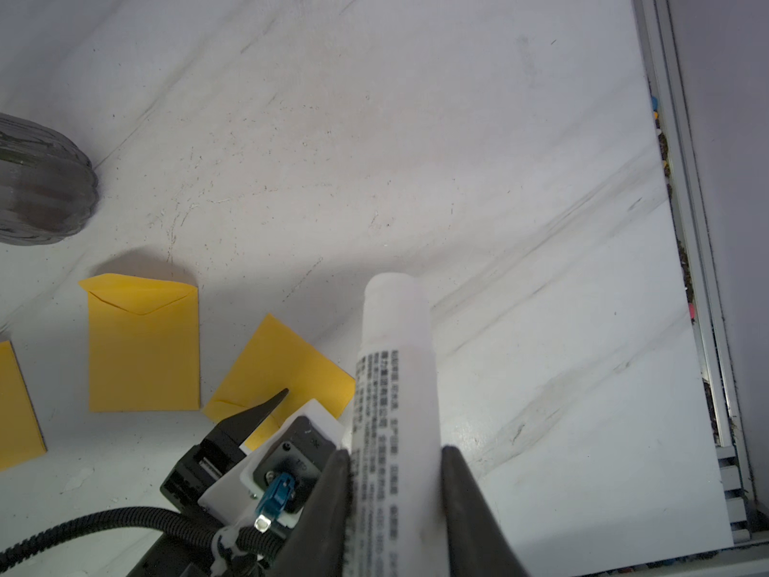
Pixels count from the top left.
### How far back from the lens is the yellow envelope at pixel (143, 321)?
12.4 inches

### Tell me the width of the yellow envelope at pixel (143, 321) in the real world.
4.3 inches

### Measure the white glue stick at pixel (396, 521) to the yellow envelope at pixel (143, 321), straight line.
13.6 inches

